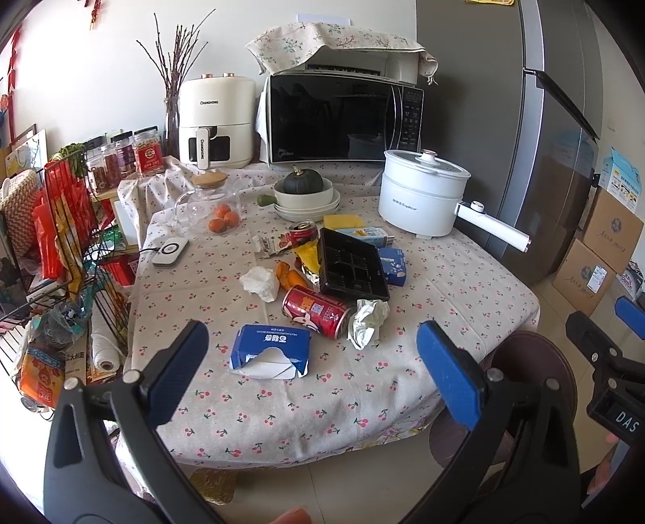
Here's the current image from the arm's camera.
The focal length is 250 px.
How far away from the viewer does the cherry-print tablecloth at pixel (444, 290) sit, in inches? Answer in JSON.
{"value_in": 16.0}
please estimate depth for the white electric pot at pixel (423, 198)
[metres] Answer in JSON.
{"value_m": 0.511}
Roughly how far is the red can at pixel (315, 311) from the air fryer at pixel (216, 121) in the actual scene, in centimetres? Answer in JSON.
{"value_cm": 58.0}
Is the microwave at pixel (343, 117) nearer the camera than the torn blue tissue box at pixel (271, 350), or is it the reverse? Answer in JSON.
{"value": "torn blue tissue box"}
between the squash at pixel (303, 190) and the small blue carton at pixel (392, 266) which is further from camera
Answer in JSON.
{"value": "squash"}
